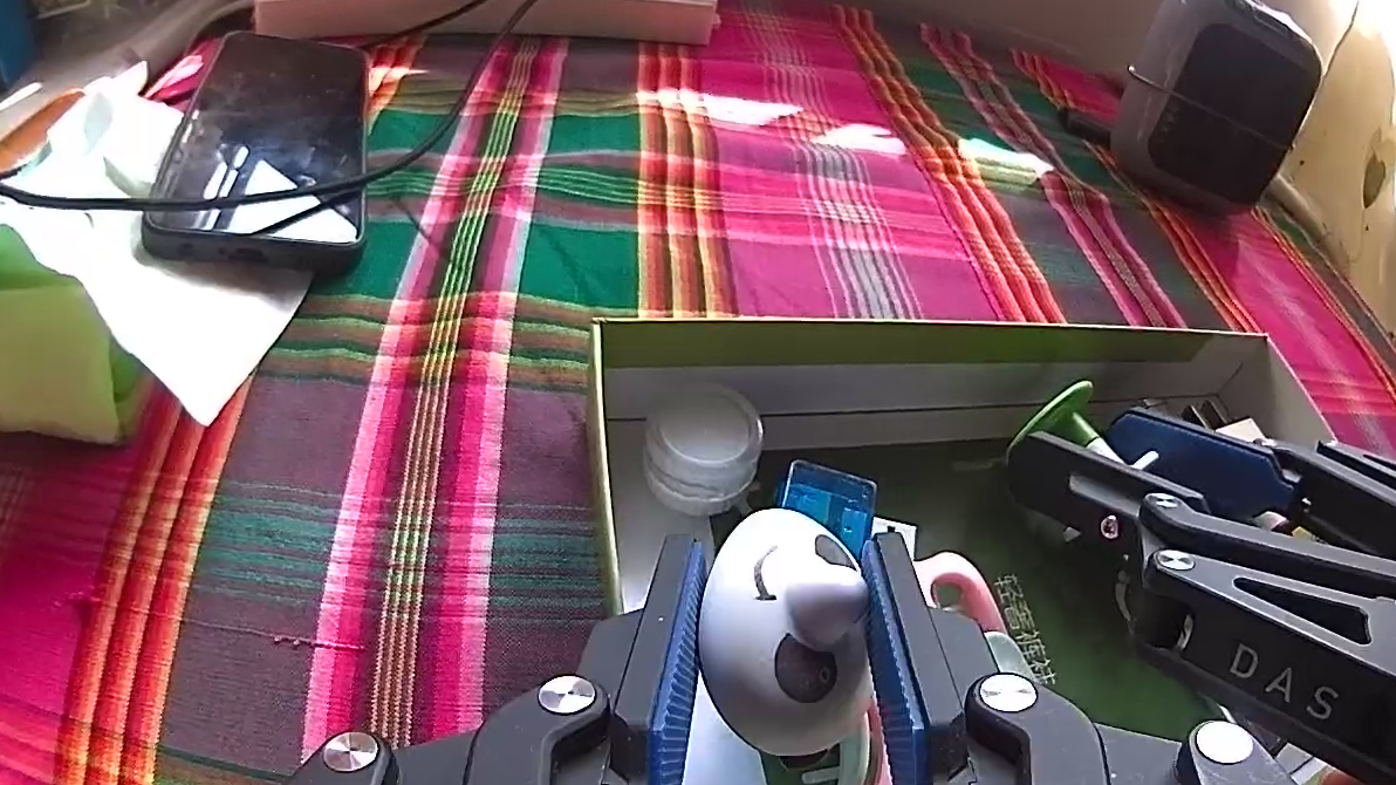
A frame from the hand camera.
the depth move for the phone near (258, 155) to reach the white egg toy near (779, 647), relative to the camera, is closer
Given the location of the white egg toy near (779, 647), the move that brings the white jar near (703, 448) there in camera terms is 1.7 cm right, 2.5 cm down and 5.3 cm back.
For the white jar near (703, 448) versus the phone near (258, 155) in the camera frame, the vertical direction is down.
